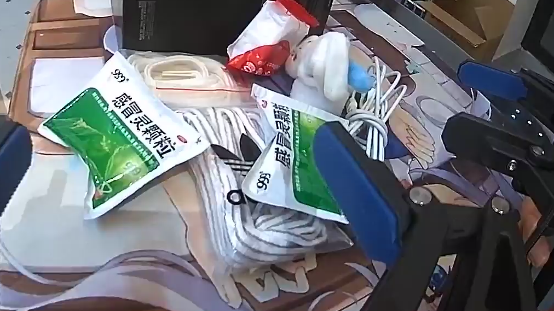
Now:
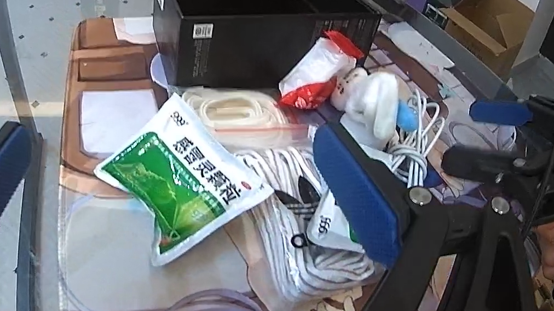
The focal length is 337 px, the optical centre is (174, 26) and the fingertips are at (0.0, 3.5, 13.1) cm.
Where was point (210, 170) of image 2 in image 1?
[146, 124]
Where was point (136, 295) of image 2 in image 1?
[67, 250]
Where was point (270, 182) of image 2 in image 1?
[208, 137]
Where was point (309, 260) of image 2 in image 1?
[248, 220]
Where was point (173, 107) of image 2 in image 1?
[114, 65]
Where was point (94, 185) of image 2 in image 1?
[37, 142]
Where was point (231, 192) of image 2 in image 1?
[165, 145]
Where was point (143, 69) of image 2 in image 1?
[96, 39]
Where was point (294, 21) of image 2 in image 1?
out of view
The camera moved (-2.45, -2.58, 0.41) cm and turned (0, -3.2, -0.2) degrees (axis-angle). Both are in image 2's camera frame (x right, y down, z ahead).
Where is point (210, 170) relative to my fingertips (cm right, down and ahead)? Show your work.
Match in image 1: (146, 124)
Lens distortion: too large to triangulate
Depth by eye: about 16.7 cm
Right of the camera: about 1.9 cm
Down from the camera: about 7.7 cm
From the fingertips = (right, down, depth) - fingertips = (1.9, 7.7, 16.7) - (0.0, 3.5, 13.1) = (1.9, 4.2, 3.6) cm
Between the fingers? no
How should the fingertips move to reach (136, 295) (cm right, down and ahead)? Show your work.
Match in image 1: (67, 250)
Lens distortion: too large to triangulate
Depth by eye: about 12.3 cm
Right of the camera: about -1.8 cm
Down from the camera: about 13.0 cm
From the fingertips = (right, down, depth) - fingertips = (-1.8, 13.0, 12.3) - (0.0, 3.5, 13.1) = (-1.8, 9.5, -0.8) cm
Between the fingers? no
